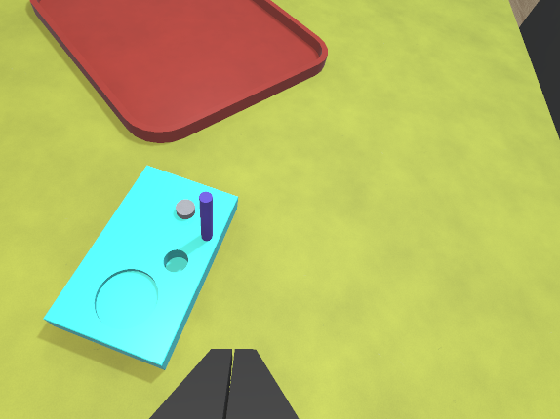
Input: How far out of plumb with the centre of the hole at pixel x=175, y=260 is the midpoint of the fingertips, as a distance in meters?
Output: 0.09 meters
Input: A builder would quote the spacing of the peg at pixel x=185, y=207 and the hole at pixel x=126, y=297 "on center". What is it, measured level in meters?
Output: 0.08 meters
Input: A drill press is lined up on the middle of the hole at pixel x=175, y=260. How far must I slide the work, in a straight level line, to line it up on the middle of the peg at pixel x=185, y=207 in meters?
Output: 0.04 meters
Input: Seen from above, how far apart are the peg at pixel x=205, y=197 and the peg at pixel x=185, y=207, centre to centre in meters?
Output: 0.03 meters
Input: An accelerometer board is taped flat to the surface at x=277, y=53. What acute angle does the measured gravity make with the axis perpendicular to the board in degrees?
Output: 0°
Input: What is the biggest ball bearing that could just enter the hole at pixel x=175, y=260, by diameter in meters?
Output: 0.02 meters
